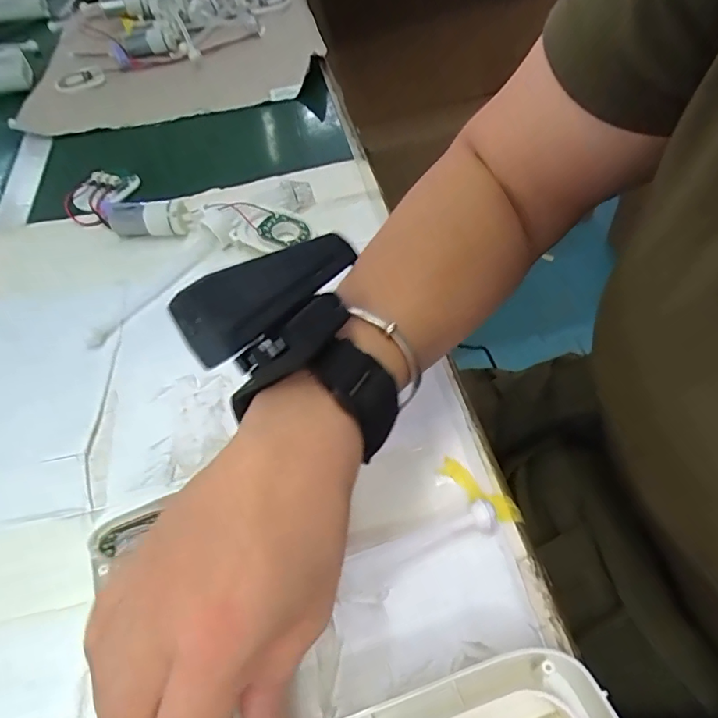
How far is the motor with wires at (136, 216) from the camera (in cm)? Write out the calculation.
Edges: (69, 193), (190, 228)
Physical span: about 10.9 cm
Span in pixels = sqrt((190 - 69)^2 + (228 - 193)^2) = 126 px
Focal length: about 520 px
Distance = focal length * physical span / span in pixels = 520 * 10.9 / 126 = 45.0 cm
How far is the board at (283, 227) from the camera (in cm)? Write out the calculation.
Edges: (261, 220), (309, 239)
Physical span: about 4.1 cm
Span in pixels = sqrt((309 - 261)^2 + (239 - 220)^2) = 52 px
Distance = focal length * physical span / span in pixels = 520 * 4.1 / 52 = 41.0 cm
